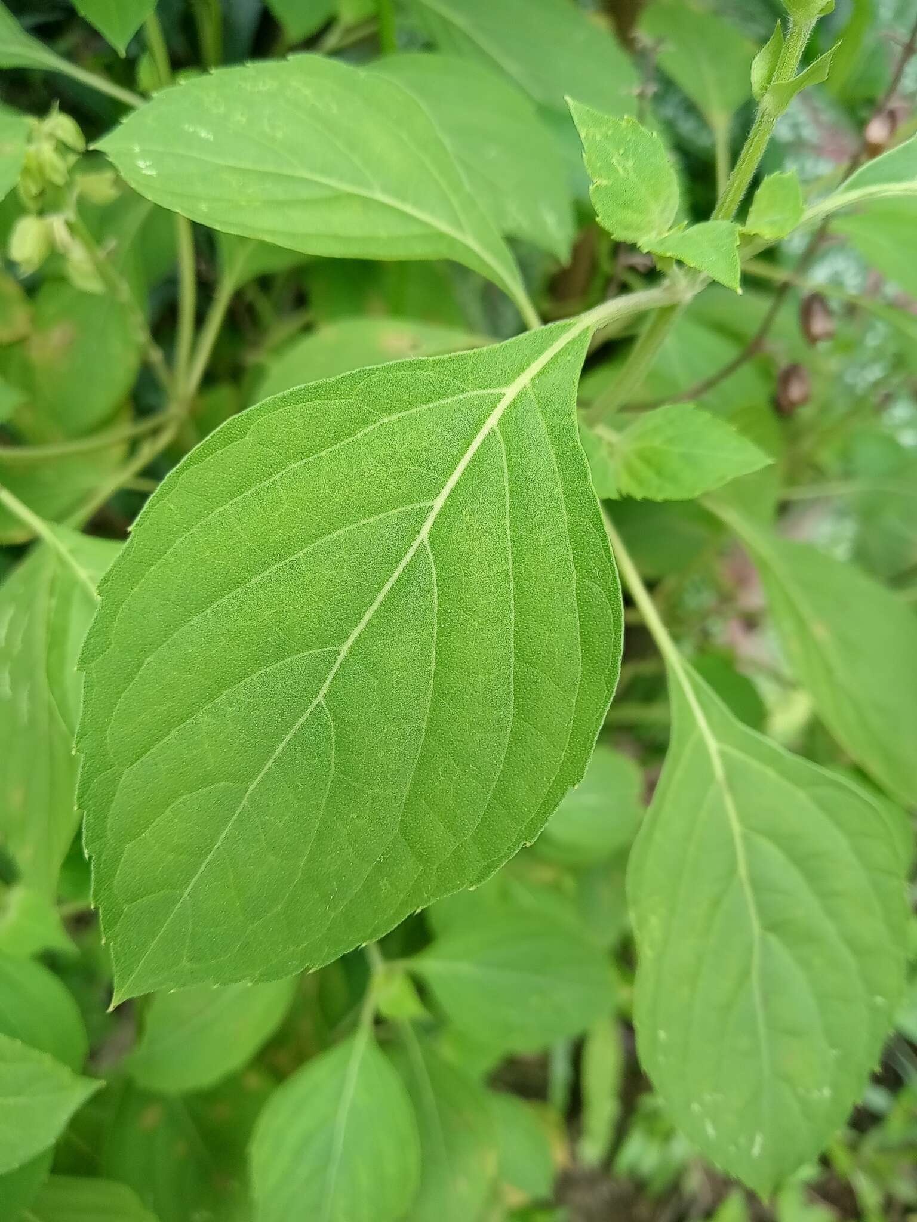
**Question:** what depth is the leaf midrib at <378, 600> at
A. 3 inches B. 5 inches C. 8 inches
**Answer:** B. 5 inches

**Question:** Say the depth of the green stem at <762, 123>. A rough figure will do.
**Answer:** 5 inches

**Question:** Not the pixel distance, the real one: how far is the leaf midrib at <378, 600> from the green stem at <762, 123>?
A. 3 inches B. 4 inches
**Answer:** A. 3 inches

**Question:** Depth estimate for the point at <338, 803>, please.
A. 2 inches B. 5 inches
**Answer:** B. 5 inches

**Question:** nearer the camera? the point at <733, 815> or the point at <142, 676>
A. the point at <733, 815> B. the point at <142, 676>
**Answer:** B. the point at <142, 676>

